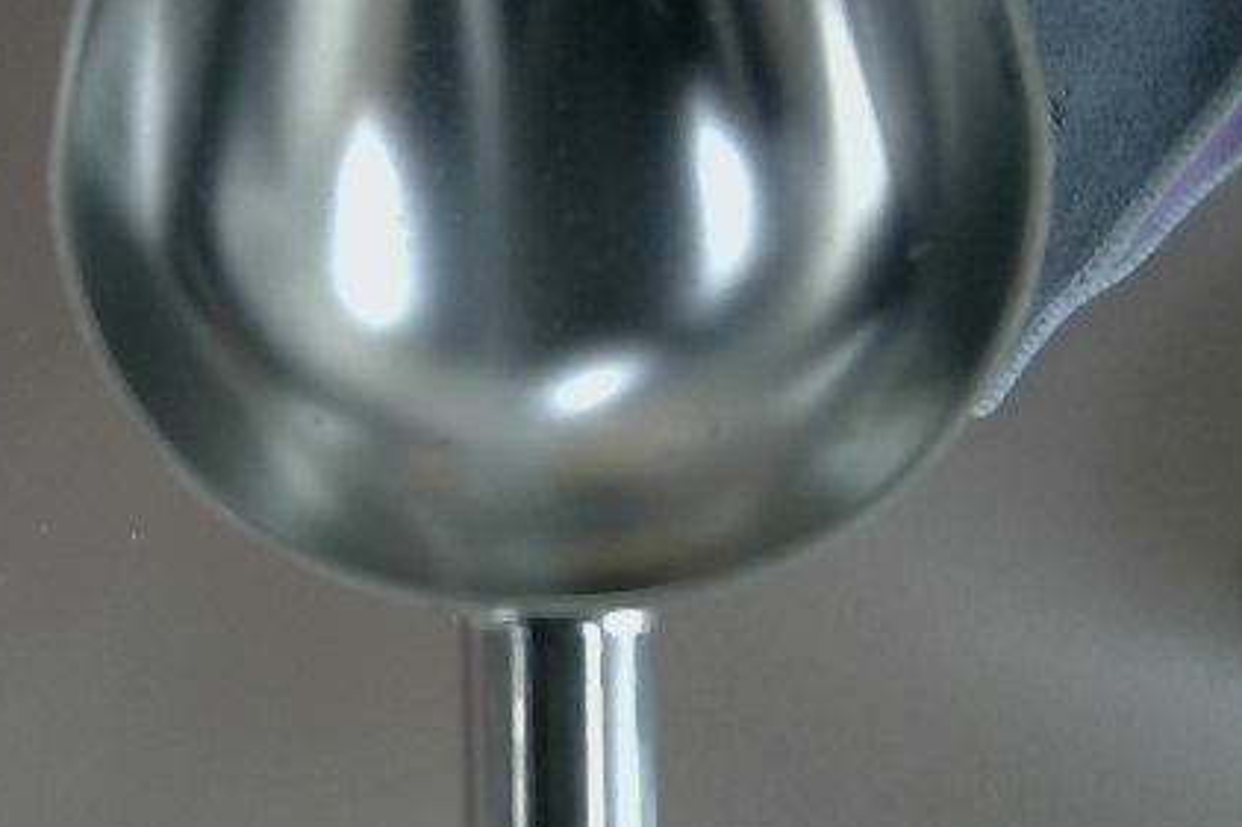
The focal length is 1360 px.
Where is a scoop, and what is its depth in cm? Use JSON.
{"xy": [554, 163], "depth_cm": 14.1}
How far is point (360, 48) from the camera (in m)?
0.143
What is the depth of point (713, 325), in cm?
14.2
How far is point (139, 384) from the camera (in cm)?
14.9
